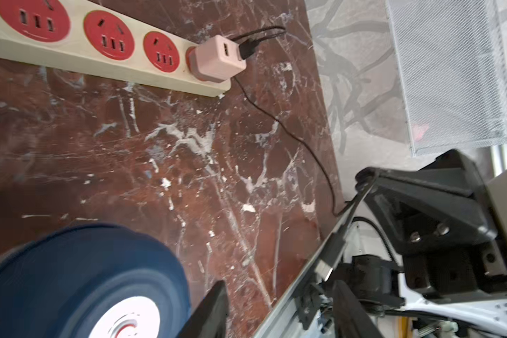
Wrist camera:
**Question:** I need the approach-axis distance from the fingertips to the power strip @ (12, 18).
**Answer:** About 107 mm, forward only.

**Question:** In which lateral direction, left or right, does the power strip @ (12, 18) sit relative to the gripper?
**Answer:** Left, that's it.

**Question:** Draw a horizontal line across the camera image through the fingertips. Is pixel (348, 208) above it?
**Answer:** Yes.

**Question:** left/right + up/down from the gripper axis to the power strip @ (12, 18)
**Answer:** The gripper should go 168 mm to the left and 95 mm up.

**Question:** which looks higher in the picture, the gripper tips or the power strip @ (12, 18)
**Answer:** In the picture, the power strip @ (12, 18) appears higher than the gripper tips.

